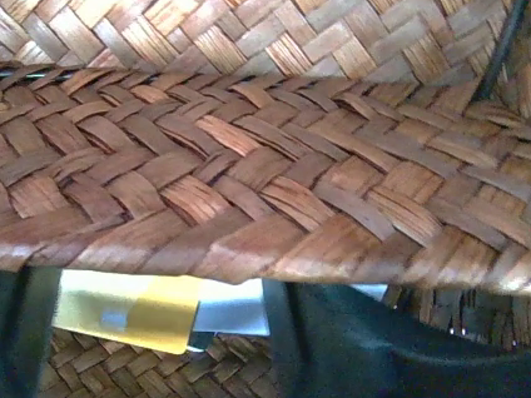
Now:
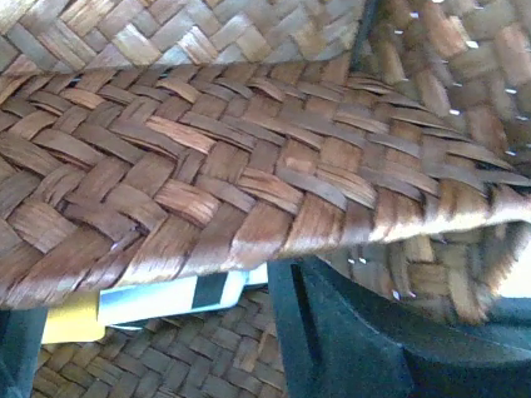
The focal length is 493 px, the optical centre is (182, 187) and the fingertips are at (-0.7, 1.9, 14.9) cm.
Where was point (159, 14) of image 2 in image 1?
[246, 17]
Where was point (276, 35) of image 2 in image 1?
[382, 50]
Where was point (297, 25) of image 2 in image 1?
[410, 40]
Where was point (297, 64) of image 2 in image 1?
[407, 85]
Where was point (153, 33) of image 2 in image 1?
[238, 36]
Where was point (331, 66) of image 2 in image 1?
[451, 92]
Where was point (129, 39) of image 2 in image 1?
[213, 41]
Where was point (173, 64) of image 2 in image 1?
[259, 72]
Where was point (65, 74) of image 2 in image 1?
[146, 72]
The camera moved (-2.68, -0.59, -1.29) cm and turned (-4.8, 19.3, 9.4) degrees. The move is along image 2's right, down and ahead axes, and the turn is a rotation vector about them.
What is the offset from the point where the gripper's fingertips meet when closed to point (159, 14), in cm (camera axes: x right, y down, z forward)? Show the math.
In image 1: (246, 17)
Lens distortion: small
Corrected for the turn = (246, 17) rotated by (4.8, -19.3, -9.4) degrees = (44, -30)
Disparity in x = 44 - 159 = -115 px
Pixels from centre = 44 - 182 = -138 px
Depth = (focal length * move right - pixels from centre * move ahead) / disparity = (493 * (-2.68) - (-138) * (-1.29)) / (-115) = (-1321.24 - 178.02) / (-115) = -1499.26 / (-115) = 13.0 cm
Right of the camera = (x - centre x) * depth / focal length = (159 - 182) * 13.0 / 493 = -0.6 cm
Down from the camera = (y - centre y) * depth / focal length = (14 - 187) * 13.0 / 493 = -4.6 cm
Offset = (right, down, depth) - fingertips = (-0.6, -4.6, 13.0) - (-0.7, 1.9, 14.9) = (0.1, -6.5, -1.9) cm
Between the fingers? no
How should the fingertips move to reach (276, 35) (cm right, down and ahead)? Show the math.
In image 1: (382, 50)
Lens distortion: small
Corrected for the turn = (382, 50) rotated by (4.8, -19.3, -9.4) degrees = (183, -2)
Disparity in x = 183 - 276 = -93 px
Pixels from centre = 183 - 182 = 1 px
Depth = (focal length * move right - pixels from centre * move ahead) / disparity = (493 * (-2.68) - 1 * (-1.29)) / (-93) = (-1321.24 - (-1.29)) / (-93) = -1319.95 / (-93) = 14.2 cm
Right of the camera = (x - centre x) * depth / focal length = (276 - 182) * 14.2 / 493 = 2.7 cm
Down from the camera = (y - centre y) * depth / focal length = (35 - 187) * 14.2 / 493 = -4.4 cm
Offset = (right, down, depth) - fingertips = (2.7, -4.4, 14.2) - (-0.7, 1.9, 14.9) = (3.4, -6.3, -0.7) cm
Between the fingers? no
